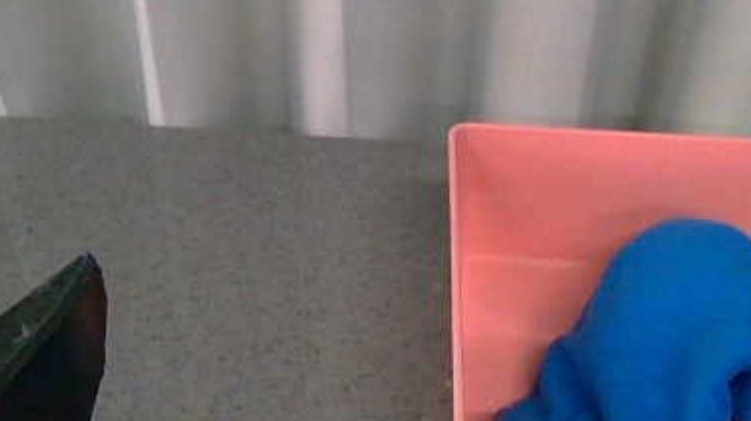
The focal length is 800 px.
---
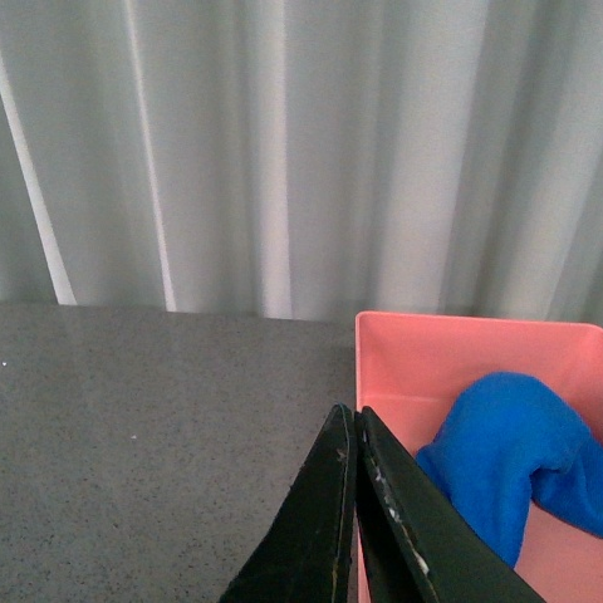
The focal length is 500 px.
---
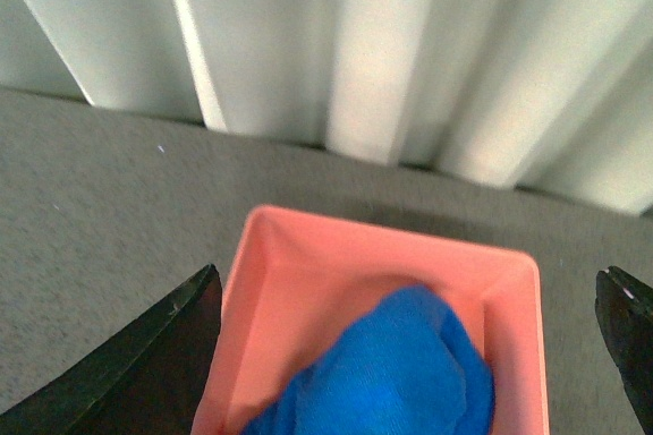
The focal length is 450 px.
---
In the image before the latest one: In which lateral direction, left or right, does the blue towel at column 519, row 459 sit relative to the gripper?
That's right.
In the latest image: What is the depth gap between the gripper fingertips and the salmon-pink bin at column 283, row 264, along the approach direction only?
Estimated 0.263 metres.
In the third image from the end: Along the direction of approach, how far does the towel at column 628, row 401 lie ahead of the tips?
Roughly 0.178 metres ahead of the tips.
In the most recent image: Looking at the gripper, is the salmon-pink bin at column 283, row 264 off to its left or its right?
Looks like left.
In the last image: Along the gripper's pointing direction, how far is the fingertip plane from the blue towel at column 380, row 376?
The blue towel at column 380, row 376 is 0.124 metres ahead.
